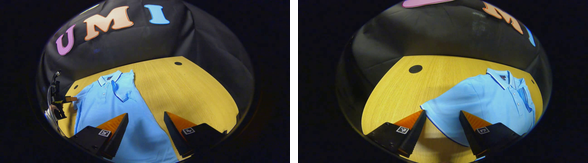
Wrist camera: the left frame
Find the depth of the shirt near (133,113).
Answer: Somewhere near 22.7 cm.
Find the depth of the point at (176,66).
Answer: Somewhere near 44.1 cm.
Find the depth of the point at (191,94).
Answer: Somewhere near 25.4 cm.
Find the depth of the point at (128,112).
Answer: Somewhere near 22.9 cm.
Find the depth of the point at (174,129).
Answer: Somewhere near 7.7 cm.
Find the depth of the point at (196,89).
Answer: Somewhere near 26.8 cm.
